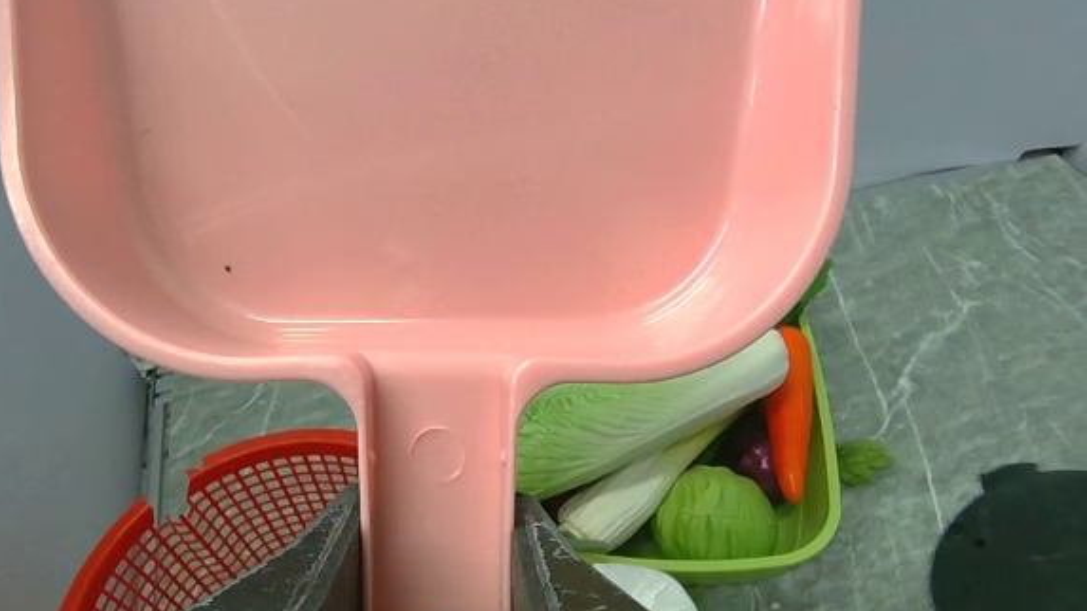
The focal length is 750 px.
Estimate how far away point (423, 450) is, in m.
0.126
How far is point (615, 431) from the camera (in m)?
0.547
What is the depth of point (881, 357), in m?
0.745
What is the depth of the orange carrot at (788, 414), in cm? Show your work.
Physical span ≈ 3.6 cm
Opposite edges: (765, 414), (812, 414)
Span in the image = 812 - 765 = 47 px
Depth = focal length × physical span / span in the image = 750 × 3.6 / 47 = 57.4 cm
